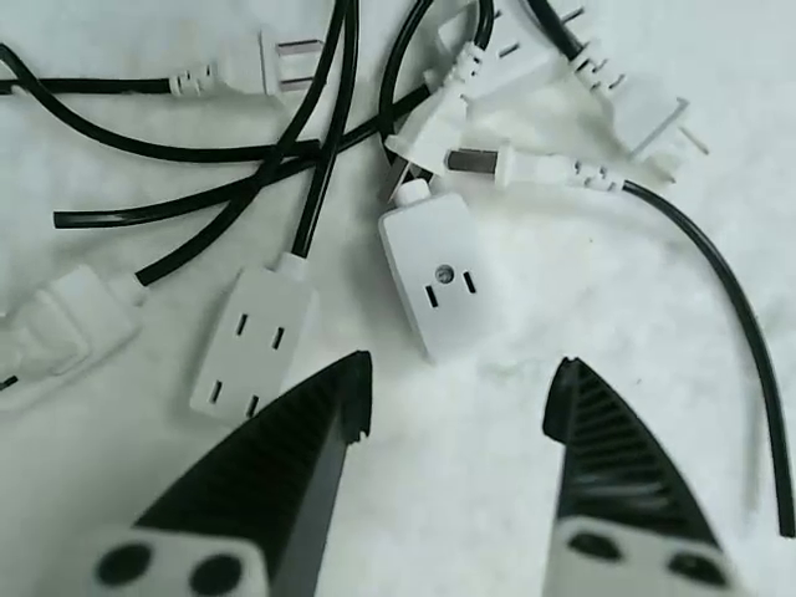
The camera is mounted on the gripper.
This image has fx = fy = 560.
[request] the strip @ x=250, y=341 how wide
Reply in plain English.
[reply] Something like 2.6 centimetres.
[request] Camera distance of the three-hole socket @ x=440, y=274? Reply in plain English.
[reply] Looks like 16.9 centimetres.
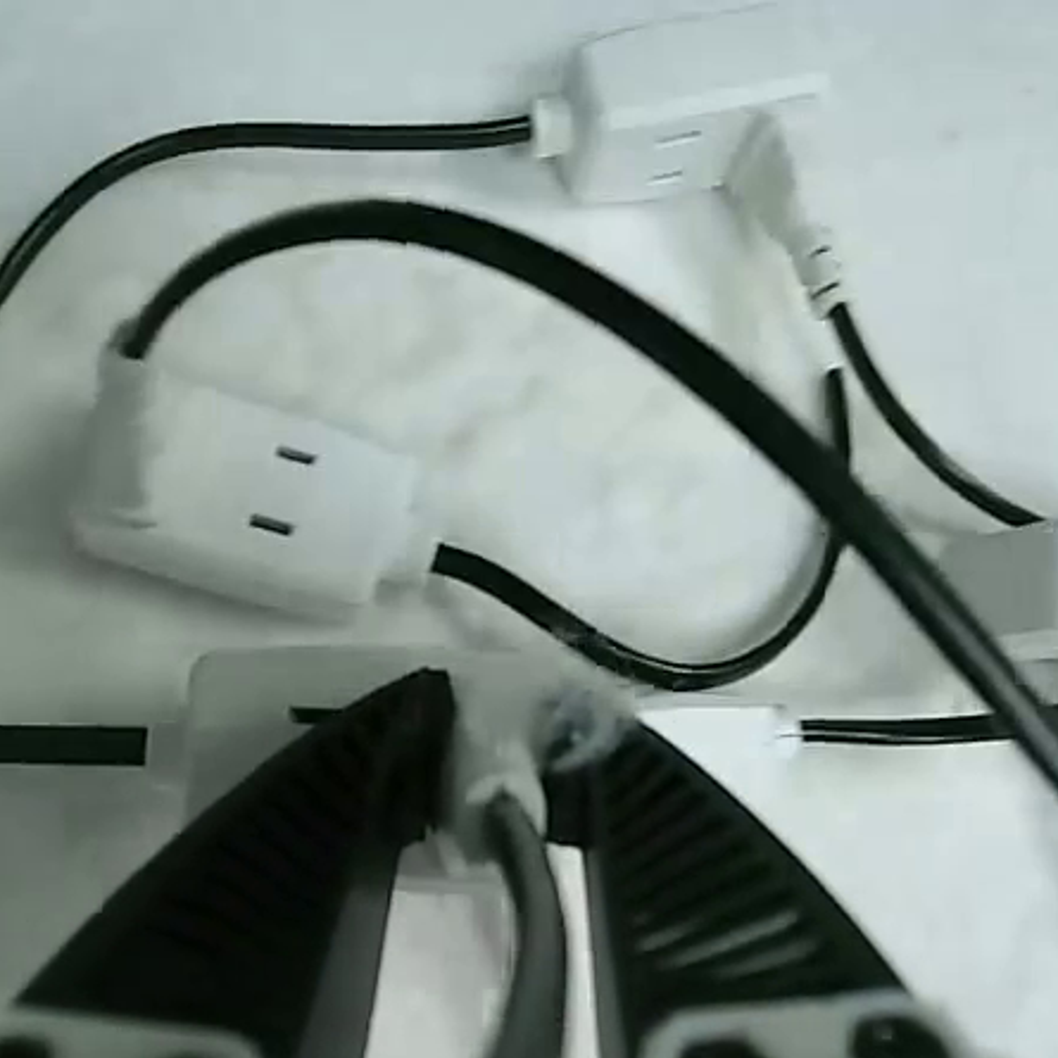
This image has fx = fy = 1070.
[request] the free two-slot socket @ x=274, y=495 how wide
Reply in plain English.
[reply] Something like 3.1 centimetres.
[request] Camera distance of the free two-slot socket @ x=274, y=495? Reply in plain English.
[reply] Looks like 16.7 centimetres.
